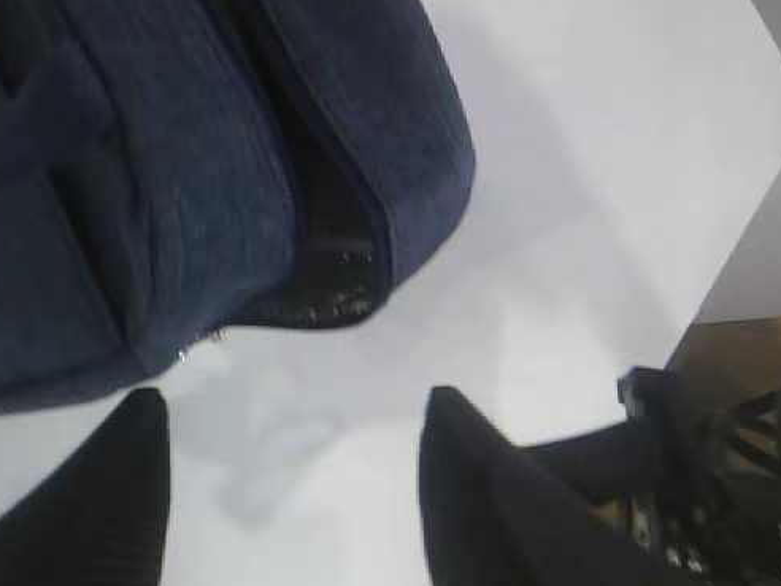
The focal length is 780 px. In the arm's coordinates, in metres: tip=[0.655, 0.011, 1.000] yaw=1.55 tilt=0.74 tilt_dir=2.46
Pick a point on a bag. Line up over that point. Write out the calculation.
Bag: at (150, 116)
Spot straight below the gripper: (9, 417)
Gap right in the image ≈ -0.007 m (as if seen from straight overhead; perspective puts the point's pixel right of the landing spot)
Gap up in the image ≈ 0.073 m
Image right, in the arm's axes = (cos(yaw), sin(yaw)) = (cos(1.55), sin(1.55)) = (0.021, 1.000)
Image up, in the arm's axes = (-sin(yaw), cos(yaw)) = (-1.000, 0.021)
Move = gap right × image right + gap up × image up = -0.007 × (0.021, 1.000) + 0.073 × (-1.000, 0.021) = (-0.073, -0.005) m
Goal = tip + move = (0.655, 0.011) + (-0.073, -0.005) = (0.582, 0.006) m
Distance to move = √((-0.073)² + (-0.005)²) = 0.073 m
Lined up before the move (within 0.02 m)? 0.073 ≥ 0.02, so no
